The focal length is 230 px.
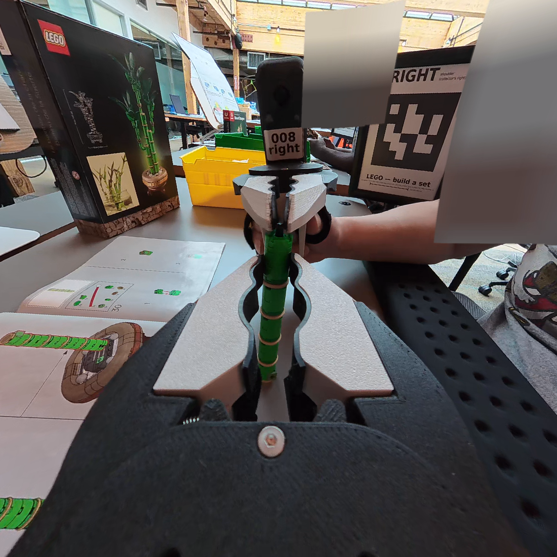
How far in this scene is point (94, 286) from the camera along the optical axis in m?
0.28

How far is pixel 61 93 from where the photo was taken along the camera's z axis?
28.2 cm

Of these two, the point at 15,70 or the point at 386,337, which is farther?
the point at 15,70

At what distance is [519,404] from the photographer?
0.18 m

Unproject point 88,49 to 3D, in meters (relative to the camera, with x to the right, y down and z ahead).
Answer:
(-0.242, -0.293, 0.298)

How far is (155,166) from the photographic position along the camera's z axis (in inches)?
17.26

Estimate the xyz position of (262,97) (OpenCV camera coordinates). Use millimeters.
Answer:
(-15, -162, 209)

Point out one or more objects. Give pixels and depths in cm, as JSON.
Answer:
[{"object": "yellow bin", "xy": [220, 180], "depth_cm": 50.9}, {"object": "open instruction booklet", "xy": [135, 277], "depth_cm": 30.4}, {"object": "green bamboo stalk", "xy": [272, 301], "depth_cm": 15.1}]

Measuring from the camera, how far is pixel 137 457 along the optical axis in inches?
1.88

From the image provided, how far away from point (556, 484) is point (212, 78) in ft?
5.60

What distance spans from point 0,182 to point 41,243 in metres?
2.57

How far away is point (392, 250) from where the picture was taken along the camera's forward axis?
32.6cm

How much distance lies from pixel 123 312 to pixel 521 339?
428mm

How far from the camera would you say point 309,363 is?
0.07 meters

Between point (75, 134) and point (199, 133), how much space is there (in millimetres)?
5185

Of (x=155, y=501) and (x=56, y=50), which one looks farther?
(x=56, y=50)

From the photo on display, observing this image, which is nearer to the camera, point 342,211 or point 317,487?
point 317,487

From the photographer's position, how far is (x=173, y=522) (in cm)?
4.0
